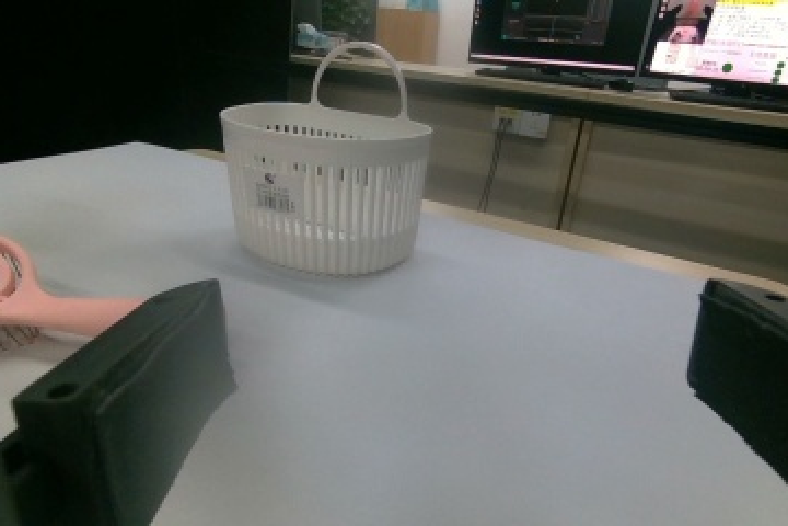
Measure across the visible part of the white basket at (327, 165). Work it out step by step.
Physical size: about 14.2 cm
Edge pixels: (230, 174), (428, 148)
Apparent size = sqrt((428 - 230)^2 + (174 - 148)^2) = 200 px
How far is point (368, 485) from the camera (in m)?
0.189
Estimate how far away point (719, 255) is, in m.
1.394
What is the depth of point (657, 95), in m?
1.406
